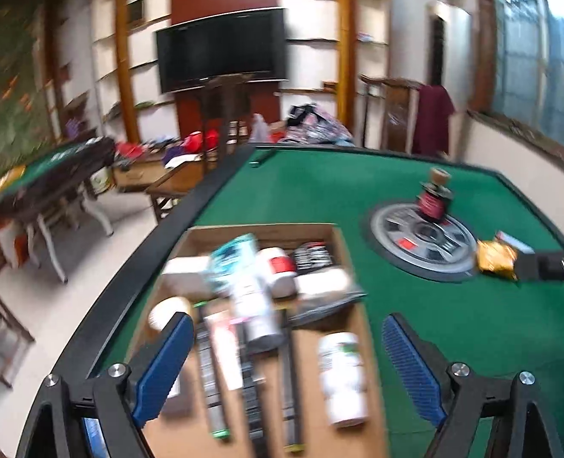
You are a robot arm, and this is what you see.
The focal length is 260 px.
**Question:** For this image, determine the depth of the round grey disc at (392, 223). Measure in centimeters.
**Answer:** 41.3

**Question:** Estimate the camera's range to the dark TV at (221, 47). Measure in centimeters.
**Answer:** 184.7

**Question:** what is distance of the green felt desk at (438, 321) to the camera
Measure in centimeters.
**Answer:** 24.7

